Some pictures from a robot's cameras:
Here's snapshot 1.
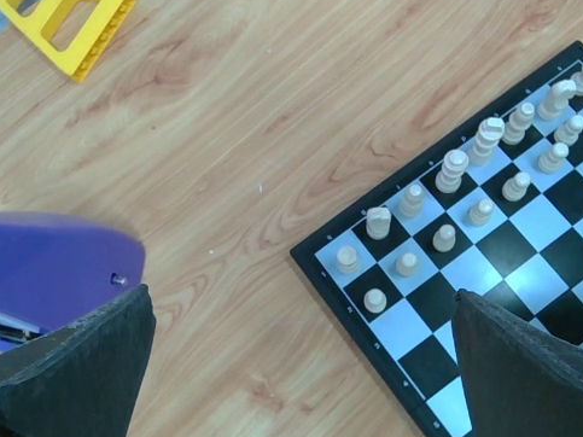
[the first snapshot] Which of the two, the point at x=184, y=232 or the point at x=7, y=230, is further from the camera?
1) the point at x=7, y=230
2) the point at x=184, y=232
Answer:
2) the point at x=184, y=232
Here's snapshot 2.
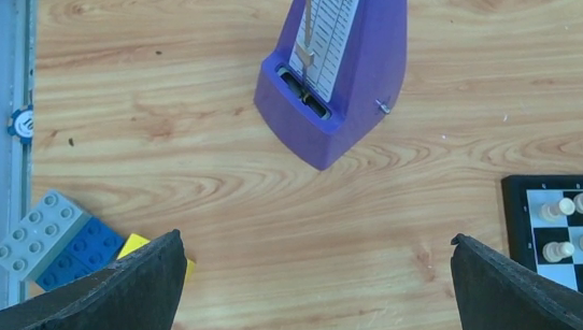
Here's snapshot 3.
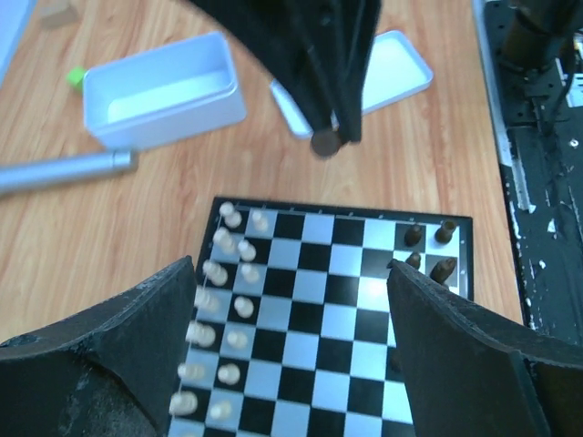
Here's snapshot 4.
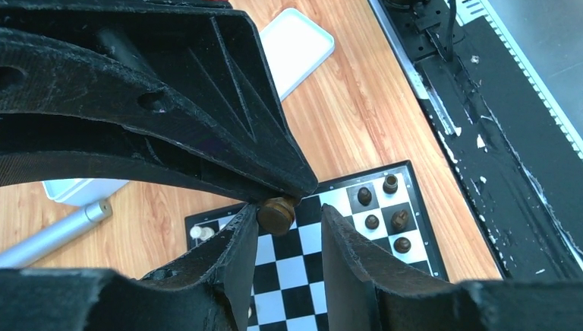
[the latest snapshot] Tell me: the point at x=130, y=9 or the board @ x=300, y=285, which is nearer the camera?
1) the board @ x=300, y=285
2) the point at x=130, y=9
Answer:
2) the point at x=130, y=9
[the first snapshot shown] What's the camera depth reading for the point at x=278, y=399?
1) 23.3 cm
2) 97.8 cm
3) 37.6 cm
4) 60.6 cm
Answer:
3) 37.6 cm
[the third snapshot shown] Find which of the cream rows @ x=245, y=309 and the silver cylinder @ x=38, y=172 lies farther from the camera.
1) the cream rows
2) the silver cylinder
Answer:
2) the silver cylinder
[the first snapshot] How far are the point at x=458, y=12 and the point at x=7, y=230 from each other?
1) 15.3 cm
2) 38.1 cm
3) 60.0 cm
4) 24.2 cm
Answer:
2) 38.1 cm
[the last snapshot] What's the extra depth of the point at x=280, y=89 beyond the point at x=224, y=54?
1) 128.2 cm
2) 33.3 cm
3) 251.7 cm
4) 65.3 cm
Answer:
2) 33.3 cm
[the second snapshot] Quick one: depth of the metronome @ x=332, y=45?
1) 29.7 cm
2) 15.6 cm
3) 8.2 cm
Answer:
1) 29.7 cm
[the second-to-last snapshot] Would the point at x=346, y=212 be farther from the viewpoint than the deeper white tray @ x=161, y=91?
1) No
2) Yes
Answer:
1) No
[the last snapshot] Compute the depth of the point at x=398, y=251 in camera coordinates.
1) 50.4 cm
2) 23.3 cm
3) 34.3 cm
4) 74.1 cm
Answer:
3) 34.3 cm
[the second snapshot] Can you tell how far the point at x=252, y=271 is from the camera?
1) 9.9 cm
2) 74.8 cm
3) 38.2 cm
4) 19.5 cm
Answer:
3) 38.2 cm
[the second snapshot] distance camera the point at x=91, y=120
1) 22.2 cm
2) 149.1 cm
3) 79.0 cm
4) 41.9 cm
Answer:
4) 41.9 cm
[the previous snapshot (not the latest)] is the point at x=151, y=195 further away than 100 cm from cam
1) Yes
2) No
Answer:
2) No
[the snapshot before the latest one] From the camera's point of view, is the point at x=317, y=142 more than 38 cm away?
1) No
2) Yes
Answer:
1) No
